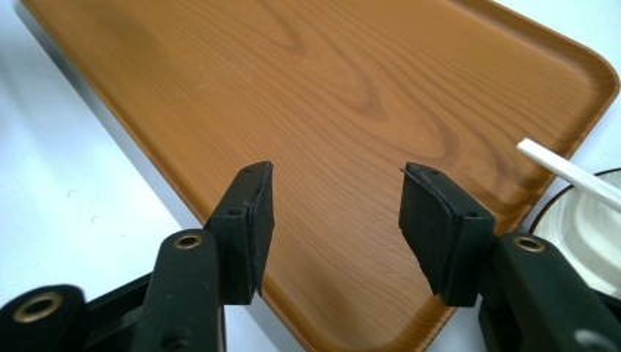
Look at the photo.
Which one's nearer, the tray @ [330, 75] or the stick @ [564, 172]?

the stick

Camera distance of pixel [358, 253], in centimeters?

14.9 centimeters

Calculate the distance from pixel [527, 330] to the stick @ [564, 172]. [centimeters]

11.7 centimeters

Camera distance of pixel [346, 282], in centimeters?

14.2 centimeters

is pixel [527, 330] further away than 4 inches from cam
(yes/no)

no

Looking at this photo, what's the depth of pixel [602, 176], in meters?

0.144 meters

